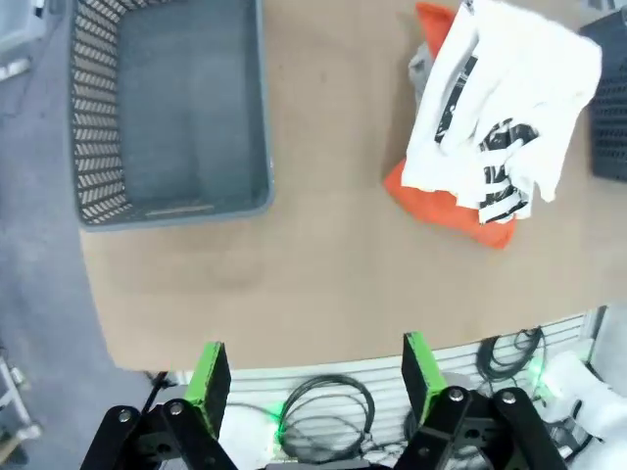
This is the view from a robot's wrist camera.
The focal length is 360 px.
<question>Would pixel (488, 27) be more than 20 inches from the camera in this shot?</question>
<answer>no</answer>
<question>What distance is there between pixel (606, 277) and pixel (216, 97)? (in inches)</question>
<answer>30.3</answer>
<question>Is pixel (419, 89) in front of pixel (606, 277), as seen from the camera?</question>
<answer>yes</answer>
